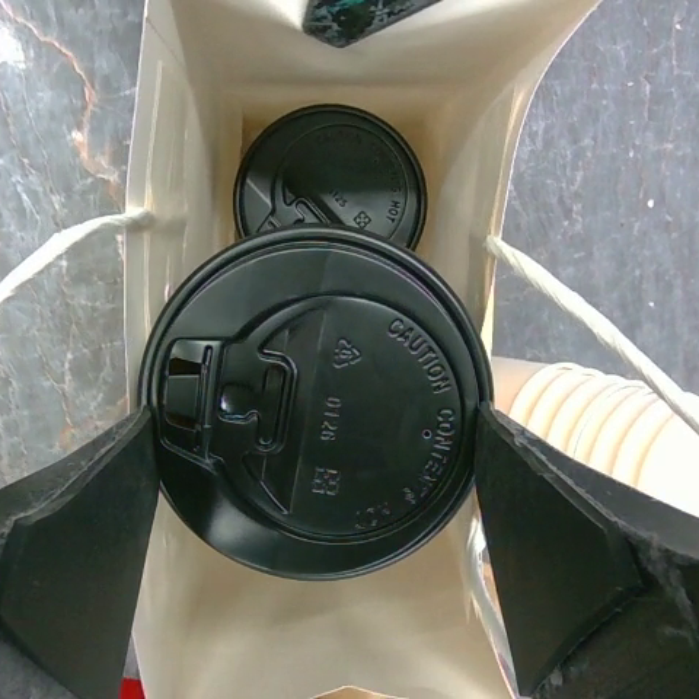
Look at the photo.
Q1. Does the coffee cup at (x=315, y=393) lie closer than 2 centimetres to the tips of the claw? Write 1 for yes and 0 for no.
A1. 1

